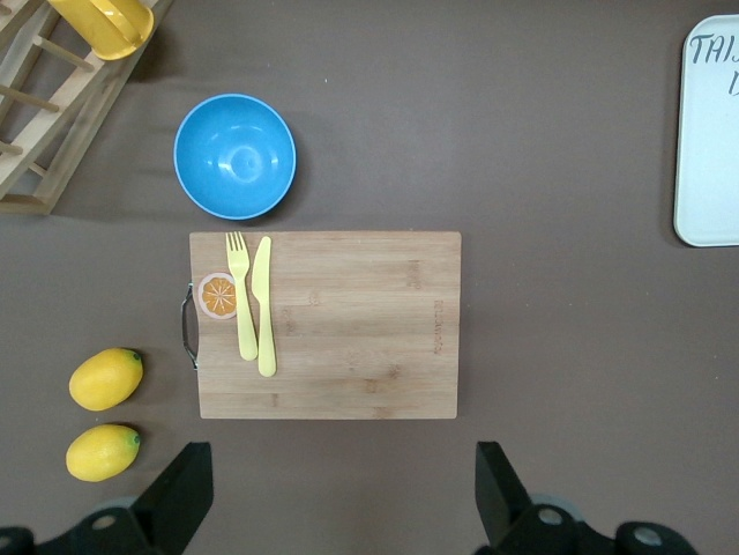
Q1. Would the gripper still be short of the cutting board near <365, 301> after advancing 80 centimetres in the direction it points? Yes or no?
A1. No.

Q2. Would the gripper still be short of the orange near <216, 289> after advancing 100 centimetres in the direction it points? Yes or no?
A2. No.

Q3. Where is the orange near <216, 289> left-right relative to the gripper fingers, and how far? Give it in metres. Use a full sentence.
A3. The lateral move that lines the hand up with the orange near <216, 289> is 0.183 metres to the left.

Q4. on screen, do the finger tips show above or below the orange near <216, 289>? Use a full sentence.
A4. The finger tips appear below the orange near <216, 289> in the image.

